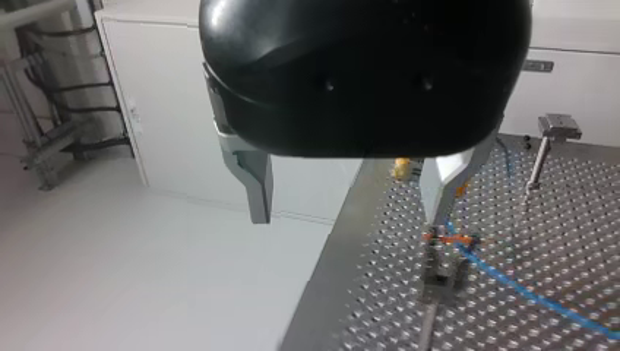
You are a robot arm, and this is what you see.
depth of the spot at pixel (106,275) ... 4.8 feet.
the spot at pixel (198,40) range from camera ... 4.6 feet.
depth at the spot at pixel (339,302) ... 1.6 feet.
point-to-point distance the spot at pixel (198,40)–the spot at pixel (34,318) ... 3.2 feet.
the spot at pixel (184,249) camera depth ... 5.2 feet.
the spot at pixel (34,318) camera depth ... 4.4 feet.
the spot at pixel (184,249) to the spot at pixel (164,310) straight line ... 0.9 feet.
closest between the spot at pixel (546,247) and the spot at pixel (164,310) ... The spot at pixel (546,247).
